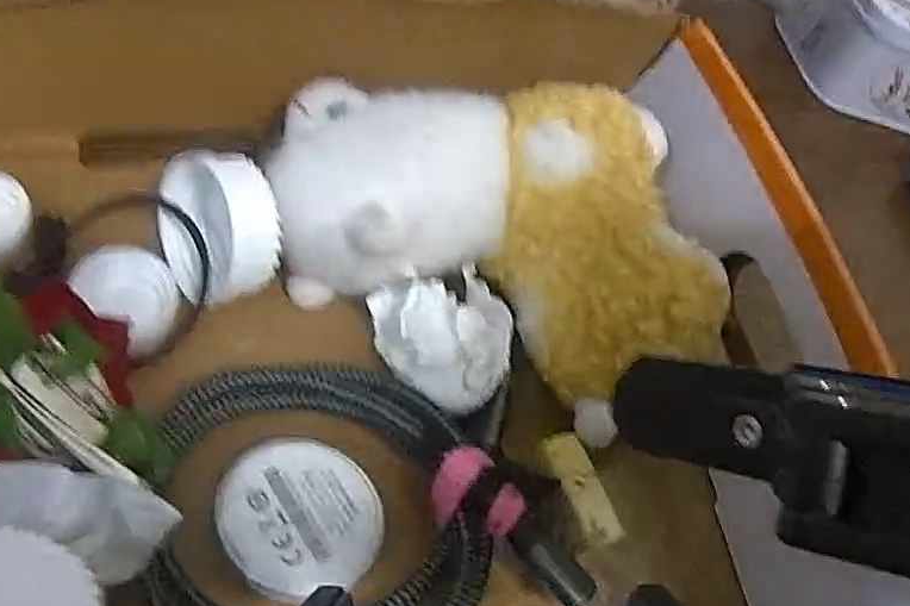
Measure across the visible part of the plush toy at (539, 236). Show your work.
Physical span ≈ 13.2 cm
Edges: (287, 116), (722, 323)
Span in pixels = √((722 − 287)² + (323 − 116)²) = 482 px
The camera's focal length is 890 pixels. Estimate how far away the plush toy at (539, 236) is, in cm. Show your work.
Distance from the camera = focal length × physical span ÷ span in pixels = 890 × 13.2 ÷ 482 = 24.4 cm
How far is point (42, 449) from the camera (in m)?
0.164
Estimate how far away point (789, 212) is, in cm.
24.3
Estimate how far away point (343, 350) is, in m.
0.243
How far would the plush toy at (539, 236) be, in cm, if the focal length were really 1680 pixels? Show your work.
Distance from the camera = focal length × physical span ÷ span in pixels = 1680 × 13.2 ÷ 482 = 46.0 cm
